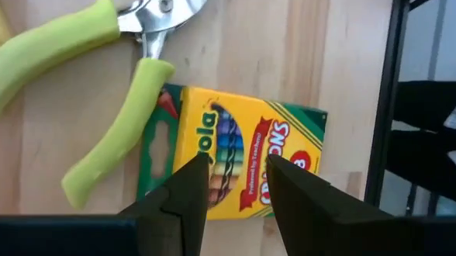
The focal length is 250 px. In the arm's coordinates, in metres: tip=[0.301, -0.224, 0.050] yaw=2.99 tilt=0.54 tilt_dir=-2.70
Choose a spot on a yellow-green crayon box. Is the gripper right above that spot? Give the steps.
Yellow-green crayon box: at (241, 128)
Spot straight below the gripper: (220, 157)
Gap right in the picture: about 0.011 m
Gap up in the picture: about 0.014 m
Picture right, in the arm's axes = (cos(yaw), sin(yaw)) = (cos(2.99), sin(2.99)) = (-0.989, 0.151)
Picture up, in the arm's axes = (-sin(yaw), cos(yaw)) = (-0.151, -0.989)
Move = gap right * picture right + gap up * picture up = 0.011 * (-0.989, 0.151) + 0.014 * (-0.151, -0.989) = (-0.013, -0.012) m
New position = tip + move = (0.301, -0.224) + (-0.013, -0.012) = (0.288, -0.236) m
Length of the move = sqrt((-0.013)^2 + (-0.012)^2) = 0.018 m
Lined up (within 0.02 m)? 0.018 < 0.02, so yes
